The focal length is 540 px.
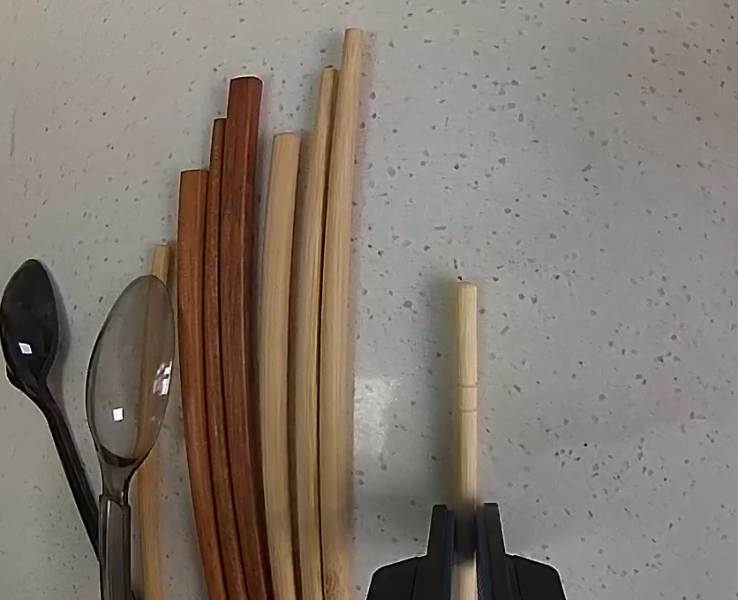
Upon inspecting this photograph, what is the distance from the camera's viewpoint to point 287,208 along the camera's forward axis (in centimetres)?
12.7

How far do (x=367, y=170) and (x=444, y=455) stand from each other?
0.228 ft

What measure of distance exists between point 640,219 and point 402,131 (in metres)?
0.058

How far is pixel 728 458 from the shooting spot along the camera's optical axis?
104mm

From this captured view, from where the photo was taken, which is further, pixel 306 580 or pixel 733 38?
pixel 306 580

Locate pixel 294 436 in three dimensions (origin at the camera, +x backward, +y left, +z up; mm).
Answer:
(-131, 19, -33)

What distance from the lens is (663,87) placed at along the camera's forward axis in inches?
4.19

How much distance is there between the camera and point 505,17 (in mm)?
116

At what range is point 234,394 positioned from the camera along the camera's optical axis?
0.133m

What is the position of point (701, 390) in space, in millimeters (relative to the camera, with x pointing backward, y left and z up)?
(-106, -75, -19)

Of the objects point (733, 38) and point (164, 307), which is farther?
point (164, 307)

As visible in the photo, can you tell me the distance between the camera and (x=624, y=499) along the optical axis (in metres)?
0.111

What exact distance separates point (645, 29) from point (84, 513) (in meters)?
0.213

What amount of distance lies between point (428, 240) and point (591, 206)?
0.123 feet

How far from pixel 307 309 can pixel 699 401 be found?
0.307 ft

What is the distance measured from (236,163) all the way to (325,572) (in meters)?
0.106

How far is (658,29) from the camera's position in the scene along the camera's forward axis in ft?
0.347

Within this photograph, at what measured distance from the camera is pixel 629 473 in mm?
111

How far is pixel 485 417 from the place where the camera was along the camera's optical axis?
12.0 cm

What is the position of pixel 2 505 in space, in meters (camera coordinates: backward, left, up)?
(-0.173, 0.154, -0.073)

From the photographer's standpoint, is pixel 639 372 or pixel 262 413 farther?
pixel 262 413
